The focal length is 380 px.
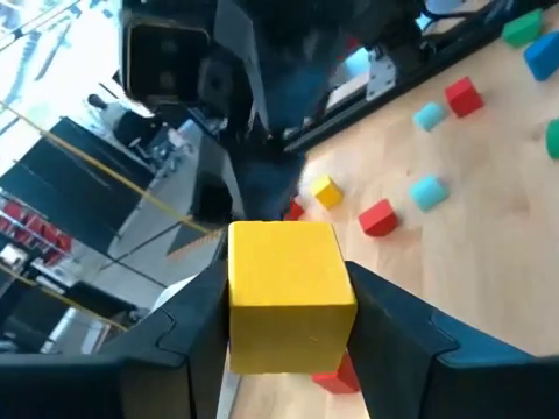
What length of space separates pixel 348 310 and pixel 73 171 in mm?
5169

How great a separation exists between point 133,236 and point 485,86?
4920mm

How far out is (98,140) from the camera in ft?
15.29

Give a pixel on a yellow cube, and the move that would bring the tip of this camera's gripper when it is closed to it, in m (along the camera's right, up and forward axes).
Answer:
[287,290], offset (-0.001, 0.001, -0.022)

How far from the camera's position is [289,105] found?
0.14 m

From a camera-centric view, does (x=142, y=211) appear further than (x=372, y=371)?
Yes

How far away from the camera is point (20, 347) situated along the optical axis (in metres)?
2.77

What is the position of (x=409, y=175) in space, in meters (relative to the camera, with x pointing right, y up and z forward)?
(0.153, 0.041, 0.459)

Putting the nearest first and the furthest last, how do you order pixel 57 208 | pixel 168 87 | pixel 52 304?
pixel 168 87, pixel 52 304, pixel 57 208

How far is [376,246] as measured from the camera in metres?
0.42

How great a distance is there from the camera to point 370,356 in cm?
8.5

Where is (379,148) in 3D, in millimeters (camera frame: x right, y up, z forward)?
(139, 86, 540)

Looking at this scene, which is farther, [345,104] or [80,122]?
[80,122]

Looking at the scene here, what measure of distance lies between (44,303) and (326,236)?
3433 millimetres

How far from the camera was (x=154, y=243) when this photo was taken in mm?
4048

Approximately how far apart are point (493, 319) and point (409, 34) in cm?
42.2

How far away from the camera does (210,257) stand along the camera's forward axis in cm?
282.5

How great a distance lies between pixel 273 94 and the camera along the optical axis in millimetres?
135
